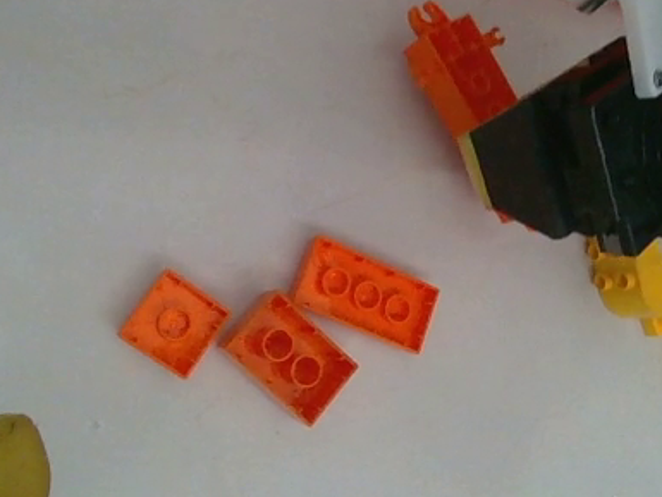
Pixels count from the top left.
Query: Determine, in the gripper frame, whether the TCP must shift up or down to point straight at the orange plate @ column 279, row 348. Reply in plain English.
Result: Move the gripper down.
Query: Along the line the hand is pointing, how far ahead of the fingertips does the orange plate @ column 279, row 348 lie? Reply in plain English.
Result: It's 0.151m.
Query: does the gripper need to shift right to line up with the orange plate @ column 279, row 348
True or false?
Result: false
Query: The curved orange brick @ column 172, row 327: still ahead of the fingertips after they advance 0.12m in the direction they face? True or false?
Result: true
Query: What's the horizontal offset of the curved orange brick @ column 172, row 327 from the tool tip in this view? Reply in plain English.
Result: Close to 0.081m left.
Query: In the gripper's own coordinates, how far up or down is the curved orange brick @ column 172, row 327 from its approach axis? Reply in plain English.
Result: It's 0.091m down in the gripper's frame.
